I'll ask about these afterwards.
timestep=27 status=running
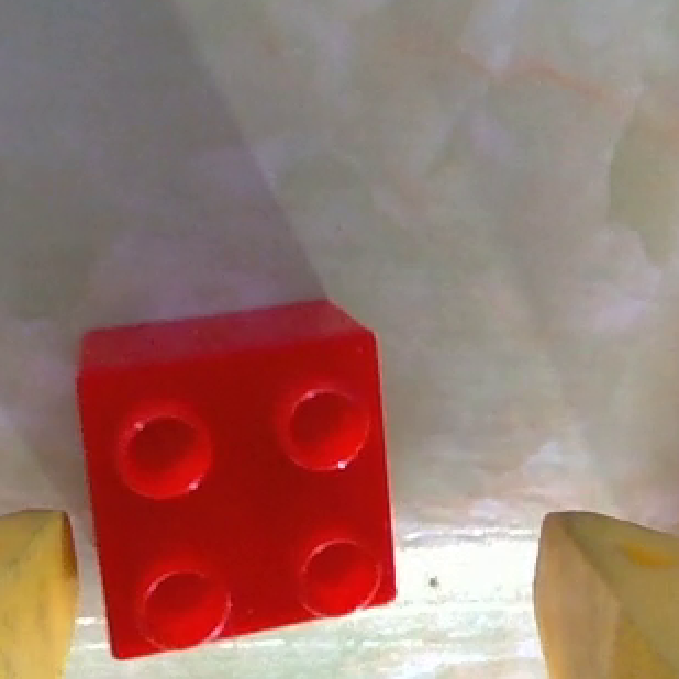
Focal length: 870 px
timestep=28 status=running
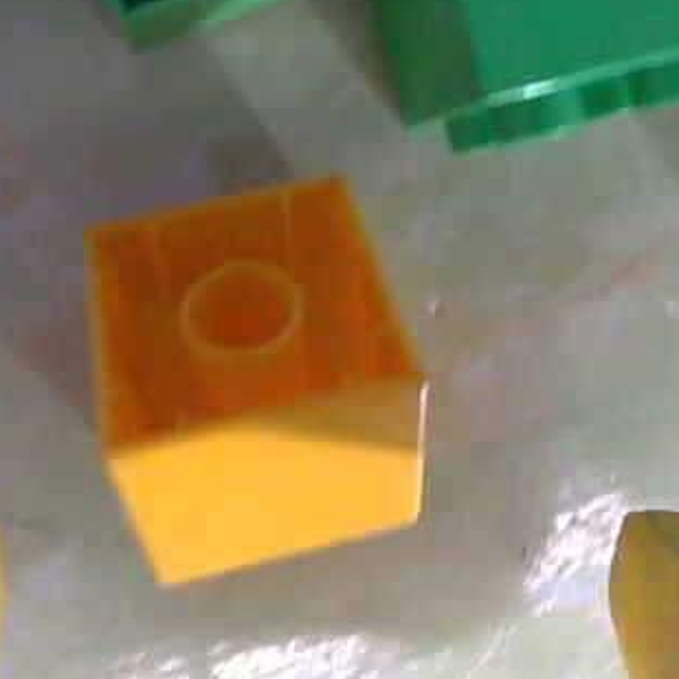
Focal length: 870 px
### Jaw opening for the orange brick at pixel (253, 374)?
31 millimeters

